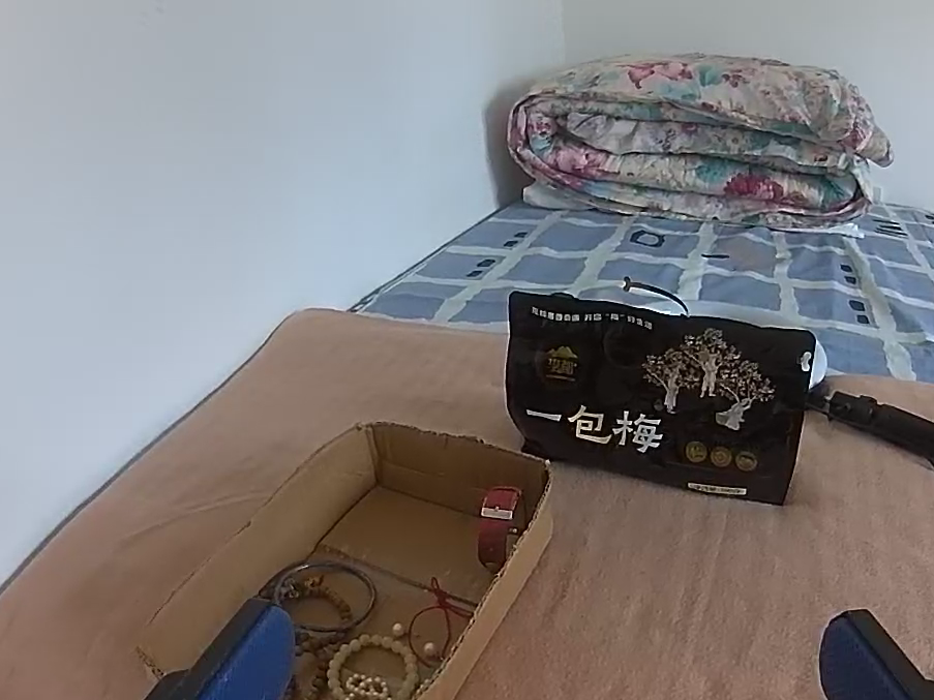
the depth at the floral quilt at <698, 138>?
around 110.9 cm
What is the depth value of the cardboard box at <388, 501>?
around 49.0 cm
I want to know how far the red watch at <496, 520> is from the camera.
around 39.3 cm
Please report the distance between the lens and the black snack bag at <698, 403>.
around 46.9 cm
